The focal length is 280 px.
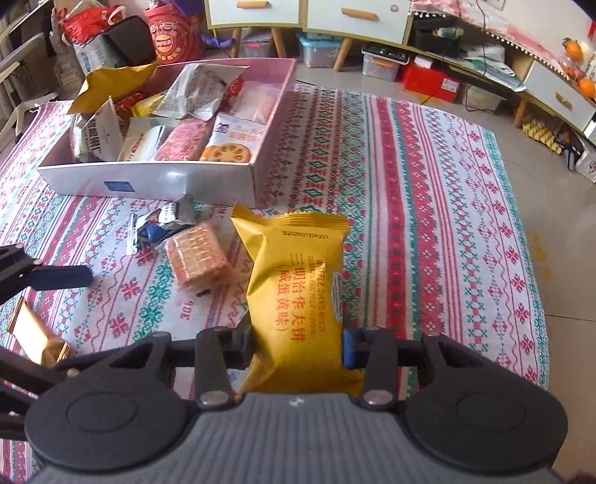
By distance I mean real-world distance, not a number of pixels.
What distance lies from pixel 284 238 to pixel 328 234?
23 millimetres

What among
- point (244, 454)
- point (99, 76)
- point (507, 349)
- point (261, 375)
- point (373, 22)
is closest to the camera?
point (244, 454)

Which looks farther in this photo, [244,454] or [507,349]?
[507,349]

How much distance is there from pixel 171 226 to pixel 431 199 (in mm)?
214

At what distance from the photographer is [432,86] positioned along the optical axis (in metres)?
0.876

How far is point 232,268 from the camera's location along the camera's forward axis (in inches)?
7.32

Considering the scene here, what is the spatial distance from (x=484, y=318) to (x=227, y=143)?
0.241 meters

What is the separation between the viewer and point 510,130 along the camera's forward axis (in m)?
0.882

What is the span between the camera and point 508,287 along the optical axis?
184 mm

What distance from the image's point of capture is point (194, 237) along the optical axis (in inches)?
6.84

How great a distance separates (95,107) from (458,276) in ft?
1.354

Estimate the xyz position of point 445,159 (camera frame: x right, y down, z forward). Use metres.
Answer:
(0.160, -0.100, 0.254)

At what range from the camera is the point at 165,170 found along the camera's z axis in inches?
7.11

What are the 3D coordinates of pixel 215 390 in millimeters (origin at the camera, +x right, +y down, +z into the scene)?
(-19, 33, 59)

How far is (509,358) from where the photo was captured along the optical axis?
6.00 inches

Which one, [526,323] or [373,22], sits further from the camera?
[373,22]

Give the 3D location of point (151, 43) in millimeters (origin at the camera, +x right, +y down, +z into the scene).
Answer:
(-745, -1085, 971)

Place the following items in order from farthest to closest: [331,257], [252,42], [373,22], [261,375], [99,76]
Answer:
[252,42], [373,22], [99,76], [331,257], [261,375]

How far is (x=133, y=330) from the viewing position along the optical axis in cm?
16.1

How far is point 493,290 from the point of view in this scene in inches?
7.19

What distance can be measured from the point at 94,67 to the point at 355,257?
1648 millimetres

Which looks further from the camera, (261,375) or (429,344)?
(261,375)

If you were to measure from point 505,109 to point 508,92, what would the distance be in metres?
0.211
